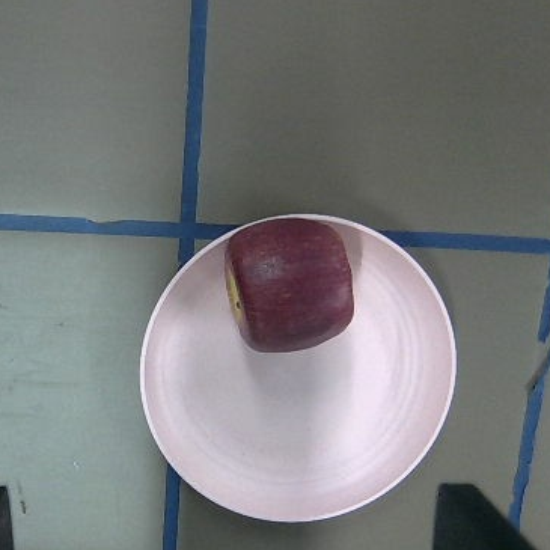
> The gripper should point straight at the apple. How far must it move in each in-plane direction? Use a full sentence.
For a straight-on approach to the apple, shift the end effector 0.05 m right and 0.03 m up.
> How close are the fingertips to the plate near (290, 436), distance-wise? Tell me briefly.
Straight-line range from the fingertips to the plate: 0.32 m.
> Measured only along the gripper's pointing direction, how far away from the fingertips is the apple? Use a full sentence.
In the gripper's forward direction, the gap from the tips to the apple measures 0.23 m.
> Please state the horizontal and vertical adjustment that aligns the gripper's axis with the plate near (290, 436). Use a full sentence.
To center the plate near (290, 436) on the tool axis, the gripper moves 0.06 m right and 0.09 m down.
